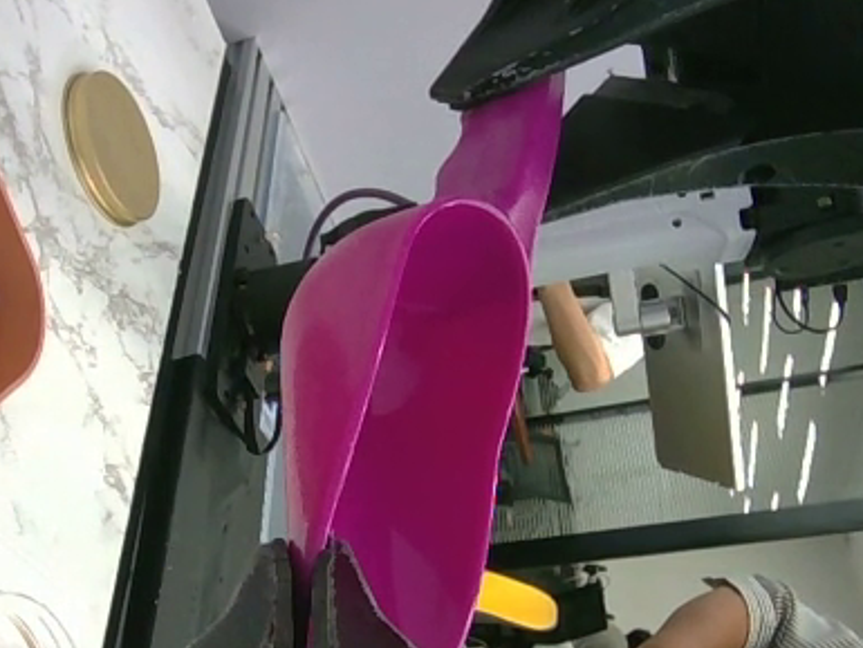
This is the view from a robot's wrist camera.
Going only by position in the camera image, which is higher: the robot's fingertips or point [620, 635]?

In the camera image, the robot's fingertips appear higher than point [620, 635].

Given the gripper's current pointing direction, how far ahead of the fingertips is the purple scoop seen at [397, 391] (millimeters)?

That'd be 36mm.

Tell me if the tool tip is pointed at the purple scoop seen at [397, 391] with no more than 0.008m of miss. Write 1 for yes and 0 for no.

0

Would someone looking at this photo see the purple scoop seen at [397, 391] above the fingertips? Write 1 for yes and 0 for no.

1.

